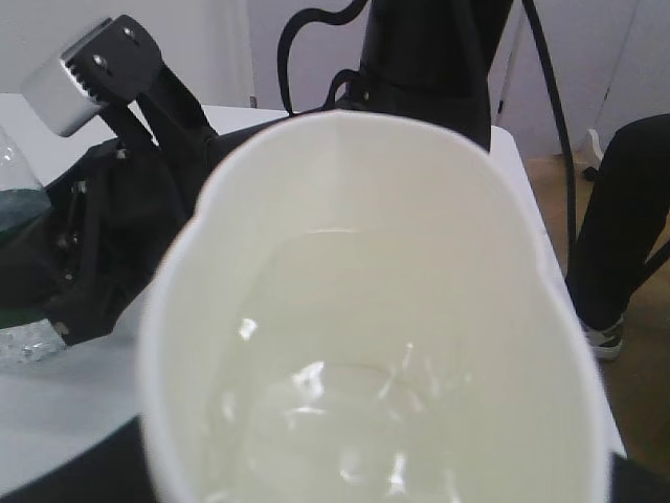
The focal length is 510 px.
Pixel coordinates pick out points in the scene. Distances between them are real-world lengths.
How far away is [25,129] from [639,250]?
1.125 meters

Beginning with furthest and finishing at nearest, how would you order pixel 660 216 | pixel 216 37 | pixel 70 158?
pixel 216 37 → pixel 660 216 → pixel 70 158

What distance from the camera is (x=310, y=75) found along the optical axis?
1576 mm

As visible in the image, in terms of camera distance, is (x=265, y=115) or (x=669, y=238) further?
(x=669, y=238)

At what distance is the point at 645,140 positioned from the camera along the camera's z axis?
3.106ft

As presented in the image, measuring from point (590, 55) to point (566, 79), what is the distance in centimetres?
9.7

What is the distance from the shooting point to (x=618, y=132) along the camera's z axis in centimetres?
99.6

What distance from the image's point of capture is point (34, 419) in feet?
0.789

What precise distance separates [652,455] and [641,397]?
0.150m

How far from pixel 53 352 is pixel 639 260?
1.176 metres

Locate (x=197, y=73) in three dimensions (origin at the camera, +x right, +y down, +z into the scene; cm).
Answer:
(-32.1, -37.5, 120.8)

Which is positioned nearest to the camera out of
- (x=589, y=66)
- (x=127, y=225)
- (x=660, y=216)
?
(x=127, y=225)

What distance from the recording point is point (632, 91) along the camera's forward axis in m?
1.771

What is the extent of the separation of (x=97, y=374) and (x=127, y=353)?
0.017 m

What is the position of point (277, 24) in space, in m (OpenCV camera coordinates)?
(-0.161, -0.592, 1.463)

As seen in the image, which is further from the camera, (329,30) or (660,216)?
(329,30)

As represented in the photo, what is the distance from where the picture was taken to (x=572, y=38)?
1615 millimetres

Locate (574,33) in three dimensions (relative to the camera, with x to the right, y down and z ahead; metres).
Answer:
(0.739, -0.622, 1.606)

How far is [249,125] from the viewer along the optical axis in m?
0.505

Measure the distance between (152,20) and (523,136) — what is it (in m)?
1.299

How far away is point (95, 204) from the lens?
21.8 centimetres

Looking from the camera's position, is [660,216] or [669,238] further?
[669,238]

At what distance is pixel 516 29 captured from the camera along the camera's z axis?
1.544 m
